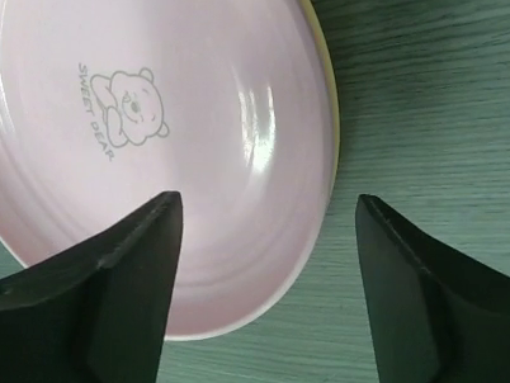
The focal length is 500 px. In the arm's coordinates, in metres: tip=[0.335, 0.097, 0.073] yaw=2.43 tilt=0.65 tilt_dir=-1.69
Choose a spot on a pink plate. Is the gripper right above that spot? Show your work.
Pink plate: pixel (123, 43)
Going straight down, the gripper lands at: (302, 165)
Gap right in the image ≈ -0.082 m
Gap up in the image ≈ 0.036 m
Image right, in the arm's axes = (cos(yaw), sin(yaw)) = (cos(2.43), sin(2.43)) = (-0.757, 0.653)
Image up, in the arm's axes = (-sin(yaw), cos(yaw)) = (-0.653, -0.757)
Move = gap right × image right + gap up × image up = -0.082 × (-0.757, 0.653) + 0.036 × (-0.653, -0.757) = (0.039, -0.081) m
Goal = tip + move = (0.335, 0.097) + (0.039, -0.081) = (0.374, 0.016) m
Distance to move = √(0.039² + (-0.081)²) = 0.090 m
Lined up (within 0.02 m)? 0.090 ≥ 0.02, so no
